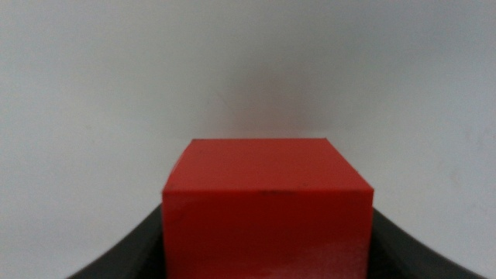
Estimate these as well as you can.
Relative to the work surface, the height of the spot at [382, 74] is 0 millimeters.
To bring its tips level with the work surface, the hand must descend 32 millimeters.
